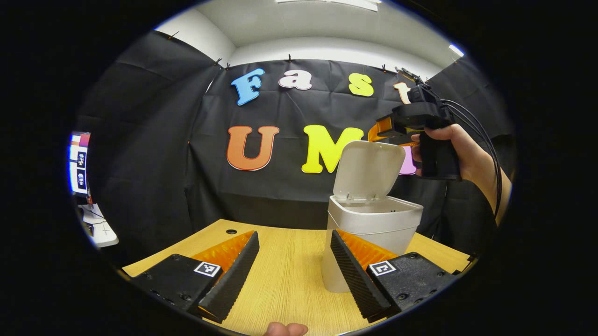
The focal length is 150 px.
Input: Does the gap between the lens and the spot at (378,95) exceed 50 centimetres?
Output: yep
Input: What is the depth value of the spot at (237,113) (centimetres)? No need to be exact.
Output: 78 centimetres
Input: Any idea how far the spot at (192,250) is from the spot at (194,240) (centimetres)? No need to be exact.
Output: 9 centimetres
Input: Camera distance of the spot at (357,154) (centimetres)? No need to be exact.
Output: 34 centimetres
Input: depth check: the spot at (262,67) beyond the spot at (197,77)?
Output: yep
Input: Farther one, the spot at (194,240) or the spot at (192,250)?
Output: the spot at (194,240)
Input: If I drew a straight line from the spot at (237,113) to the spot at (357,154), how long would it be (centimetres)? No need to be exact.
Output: 75 centimetres
